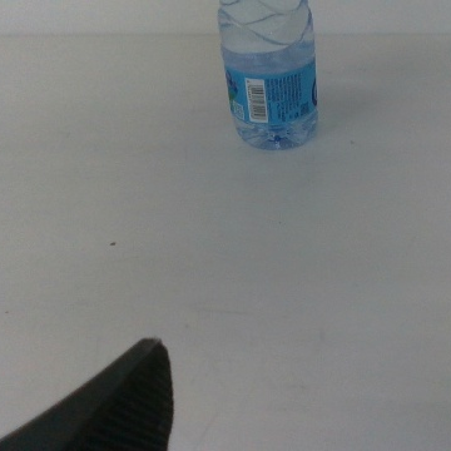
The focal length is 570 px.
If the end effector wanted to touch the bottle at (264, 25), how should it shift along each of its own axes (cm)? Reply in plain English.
3.4 cm left, 6.4 cm up and 28.9 cm forward, relative to the hand.

